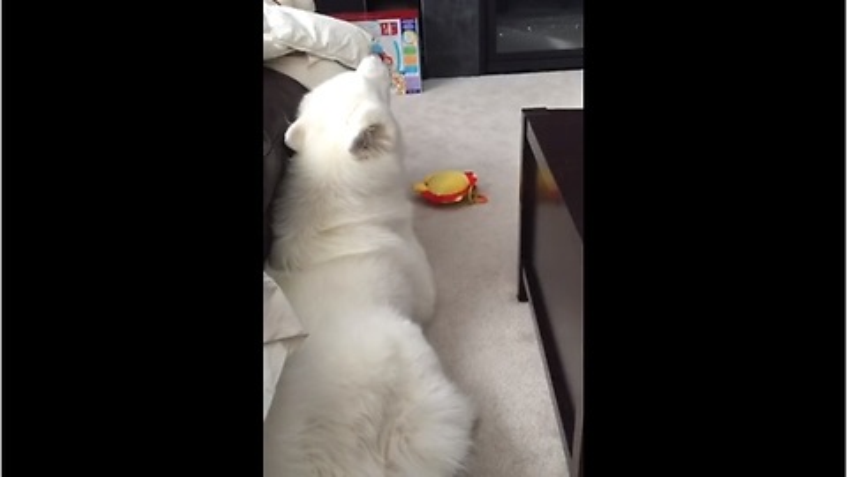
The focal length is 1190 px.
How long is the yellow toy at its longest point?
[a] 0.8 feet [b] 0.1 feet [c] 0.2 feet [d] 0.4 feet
[a] 0.8 feet
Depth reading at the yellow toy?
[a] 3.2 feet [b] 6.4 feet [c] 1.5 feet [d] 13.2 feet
[d] 13.2 feet
